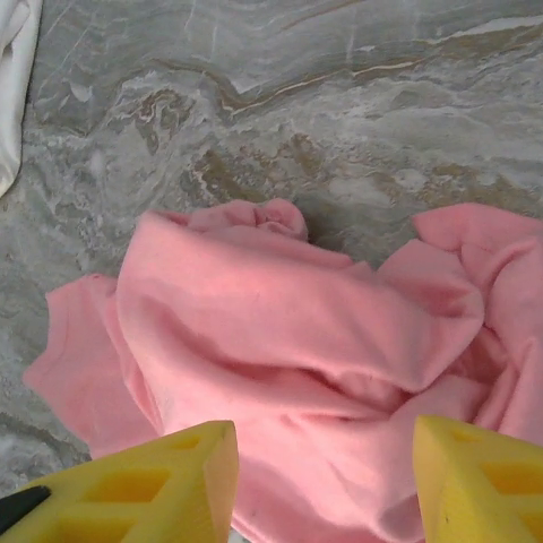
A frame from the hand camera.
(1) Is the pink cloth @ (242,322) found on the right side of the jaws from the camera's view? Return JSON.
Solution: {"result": false}
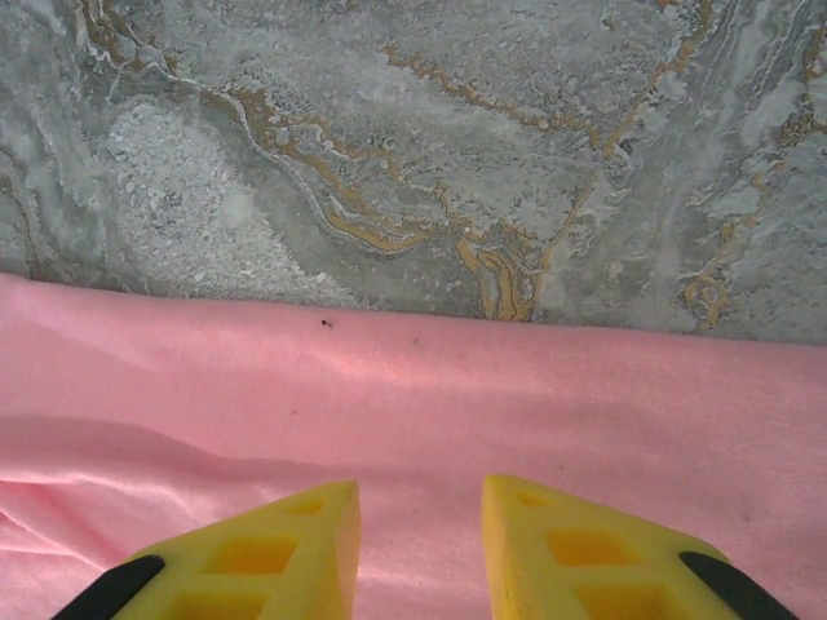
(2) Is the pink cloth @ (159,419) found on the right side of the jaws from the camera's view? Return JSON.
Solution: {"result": false}
